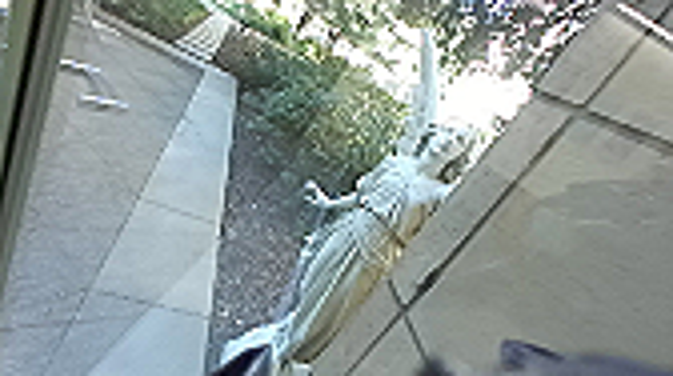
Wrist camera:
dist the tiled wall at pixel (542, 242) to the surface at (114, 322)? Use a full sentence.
The 3D distance between the tiled wall at pixel (542, 242) and the surface at (114, 322) comes to 1103 mm.
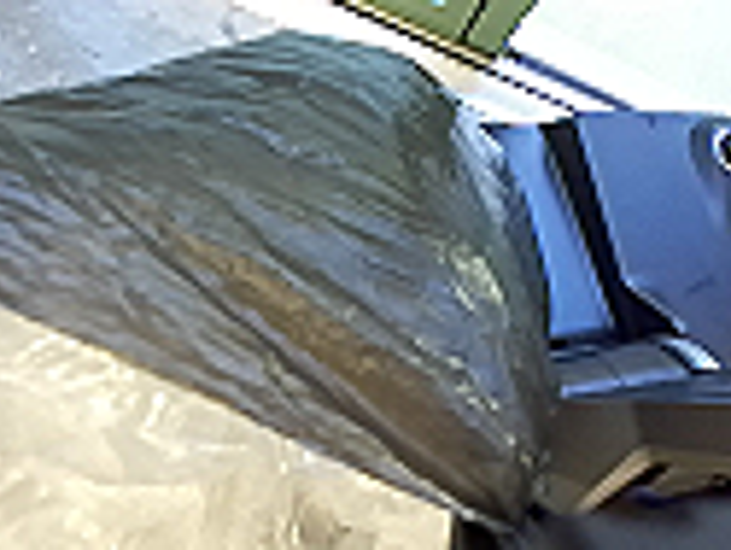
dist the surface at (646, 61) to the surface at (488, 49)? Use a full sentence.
The 3D distance between the surface at (646, 61) and the surface at (488, 49) comes to 390 mm.
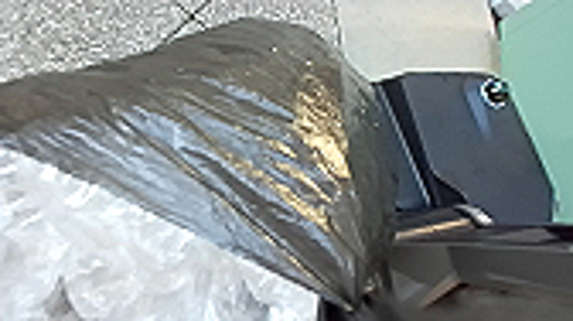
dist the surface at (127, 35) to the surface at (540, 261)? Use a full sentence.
The 3D distance between the surface at (127, 35) and the surface at (540, 261) comes to 887 mm.
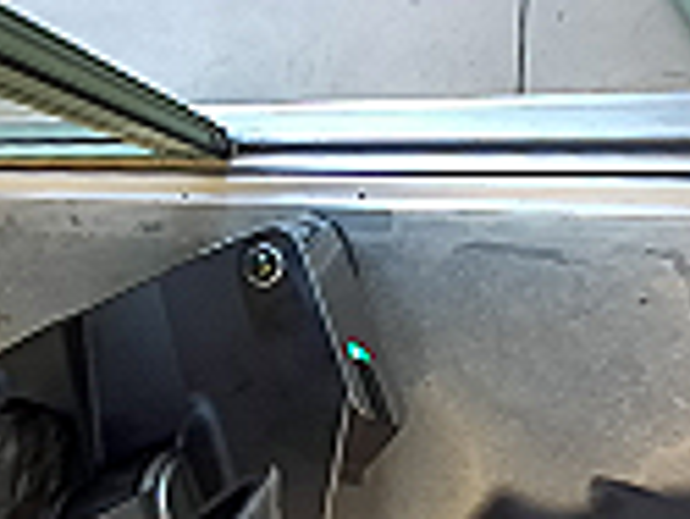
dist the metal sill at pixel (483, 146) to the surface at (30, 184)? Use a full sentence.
The 3D distance between the metal sill at pixel (483, 146) and the surface at (30, 184) comes to 999 mm.
